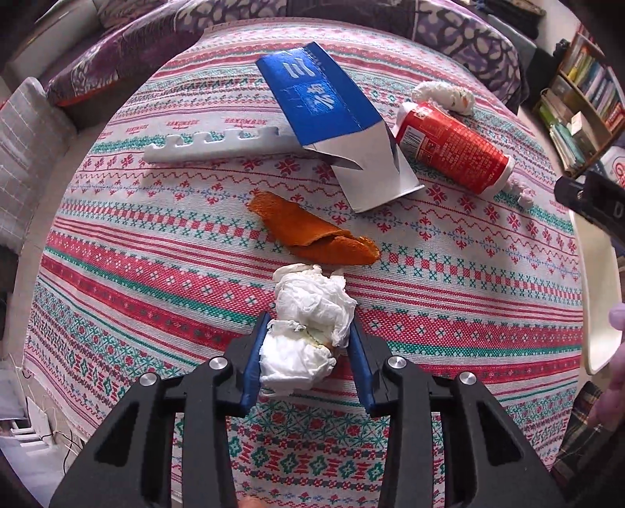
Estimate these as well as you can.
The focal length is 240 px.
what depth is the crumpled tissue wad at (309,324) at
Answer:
10cm
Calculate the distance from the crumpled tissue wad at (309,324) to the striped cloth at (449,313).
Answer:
9cm
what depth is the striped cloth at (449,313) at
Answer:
13cm
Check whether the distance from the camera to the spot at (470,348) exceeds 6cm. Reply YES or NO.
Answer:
YES
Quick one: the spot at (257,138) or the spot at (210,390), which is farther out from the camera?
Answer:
the spot at (257,138)
